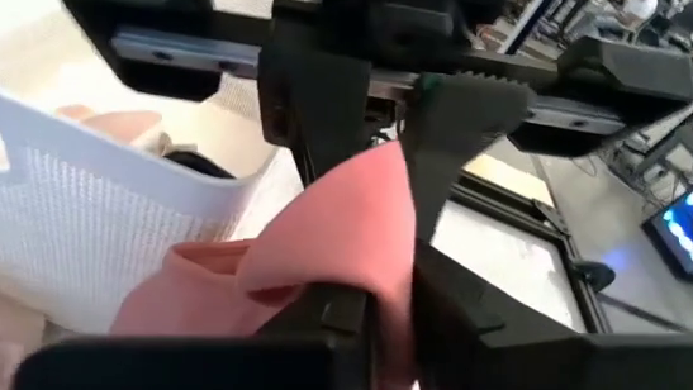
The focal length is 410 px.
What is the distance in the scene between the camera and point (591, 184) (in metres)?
2.987

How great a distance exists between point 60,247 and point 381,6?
215 millimetres

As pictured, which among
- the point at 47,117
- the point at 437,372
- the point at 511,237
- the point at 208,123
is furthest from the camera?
the point at 511,237

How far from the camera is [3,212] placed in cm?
21.0

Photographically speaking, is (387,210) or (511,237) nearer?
(387,210)

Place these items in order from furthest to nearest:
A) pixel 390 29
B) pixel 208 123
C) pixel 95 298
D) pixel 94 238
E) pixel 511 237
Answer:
pixel 511 237, pixel 208 123, pixel 95 298, pixel 94 238, pixel 390 29

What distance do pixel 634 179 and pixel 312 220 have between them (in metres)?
3.849

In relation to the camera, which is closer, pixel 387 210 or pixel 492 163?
pixel 387 210

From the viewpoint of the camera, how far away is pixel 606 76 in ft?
0.405

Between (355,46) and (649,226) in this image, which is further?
(649,226)

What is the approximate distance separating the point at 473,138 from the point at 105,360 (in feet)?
0.357

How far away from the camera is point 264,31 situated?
12.9cm

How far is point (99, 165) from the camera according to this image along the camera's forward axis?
0.560 ft

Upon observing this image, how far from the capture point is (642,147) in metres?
3.340

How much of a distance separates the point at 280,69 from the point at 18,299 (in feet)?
0.913

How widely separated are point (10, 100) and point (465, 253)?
510 millimetres

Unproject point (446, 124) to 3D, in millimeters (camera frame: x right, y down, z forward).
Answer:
(29, -21, 120)

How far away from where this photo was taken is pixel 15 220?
21.3 cm

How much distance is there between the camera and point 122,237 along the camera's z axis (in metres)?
0.206

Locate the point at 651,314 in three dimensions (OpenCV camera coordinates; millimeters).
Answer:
(1573, 616, 2124)

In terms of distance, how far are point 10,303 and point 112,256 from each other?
11.6 cm

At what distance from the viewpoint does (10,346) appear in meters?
0.245

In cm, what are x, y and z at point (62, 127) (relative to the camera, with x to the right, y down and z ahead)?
(-11.2, -2.7, 16.0)
